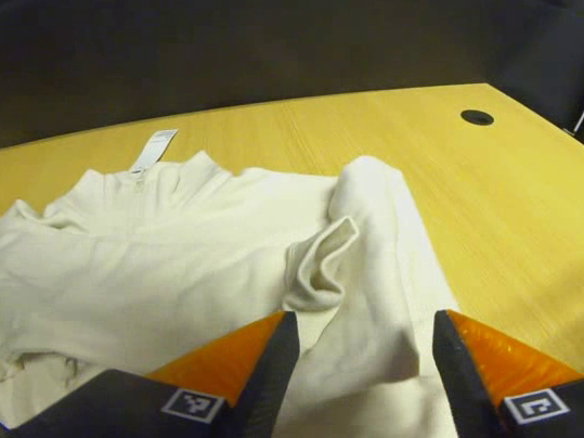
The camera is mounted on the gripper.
Along the camera's viewing axis, the wooden table located at (x=573, y=243) is 10.4 in out.
Along the camera's viewing axis, the white garment located at (x=129, y=274) is 10.4 in out.
Along the camera's viewing axis, the spot at pixel (x=185, y=174) is 14.1 in out.
Along the camera's viewing axis, the spot at pixel (x=100, y=40) is 13.2 in out.
Along the camera's viewing axis, the spot at pixel (x=247, y=31) is 14.6 in out.
